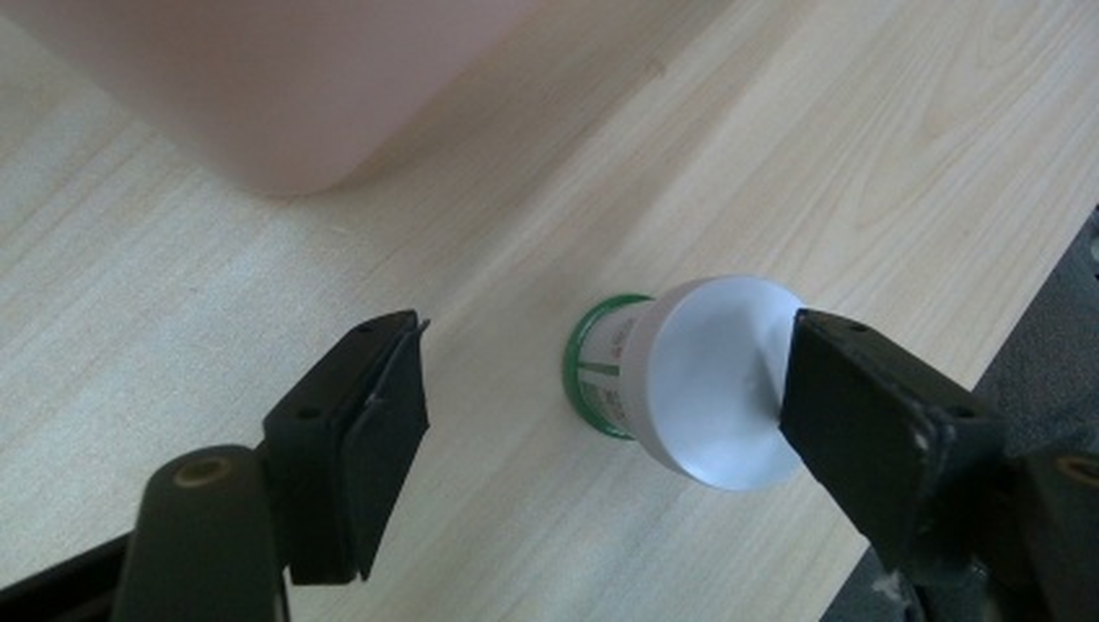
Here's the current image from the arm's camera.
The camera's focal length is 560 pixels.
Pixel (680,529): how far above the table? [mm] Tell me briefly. Measured up from the table, pixel (680,529) is at 0 mm.
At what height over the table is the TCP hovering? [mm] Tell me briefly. To bring its tips level with the table, the hand must descend 40 mm.
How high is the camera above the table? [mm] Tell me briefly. The camera is 147 mm above the table.
